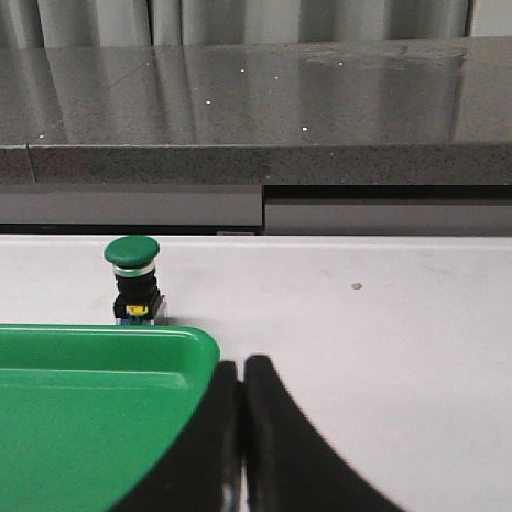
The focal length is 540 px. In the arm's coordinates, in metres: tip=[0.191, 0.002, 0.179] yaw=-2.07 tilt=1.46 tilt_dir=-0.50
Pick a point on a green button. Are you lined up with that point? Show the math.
Green button: at (134, 250)
Going straight down, the gripper lands: below the picture
Offset right in the picture ≈ -0.079 m
Offset up in the picture ≈ 0.247 m
Picture right, in the arm's axes = (cos(yaw), sin(yaw)) = (cos(-2.07), sin(-2.07)) = (-0.479, -0.878)
Picture up, in the arm's axes = (-sin(yaw), cos(yaw)) = (0.878, -0.479)
Move = offset right * picture right + offset up * picture up = -0.079 * (-0.479, -0.878) + 0.247 * (0.878, -0.479) = (0.255, -0.049) m
Target = tip + move = (0.191, 0.002) + (0.255, -0.049) = (0.446, -0.047) m
Distance to move = sqrt(0.255^2 + (-0.049)^2) = 0.260 m
Lined up (within 0.02 m)? 0.260 >= 0.02, so no
